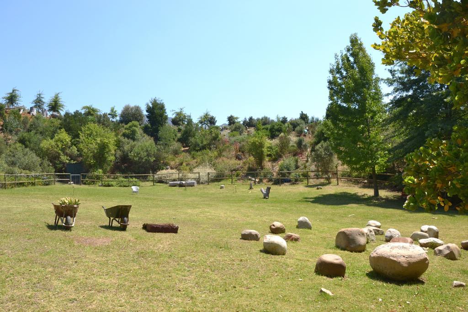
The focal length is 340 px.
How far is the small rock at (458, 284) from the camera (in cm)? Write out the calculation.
Edge pixels: (452, 284), (465, 284)
Real span ≈ 25.4 cm
Span in the image = 465 − 452 = 13 px
Depth = focal length × real span / span in the image = 340 × 25.4 / 13 = 664.3 cm
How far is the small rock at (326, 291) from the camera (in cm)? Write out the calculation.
Edge pixels: (319, 289), (333, 294)
Real span ≈ 25.4 cm
Span in the image = √((333 − 319)² + (294 − 289)²) = 15 px
Depth = focal length × real span / span in the image = 340 × 25.4 / 15 = 575.7 cm
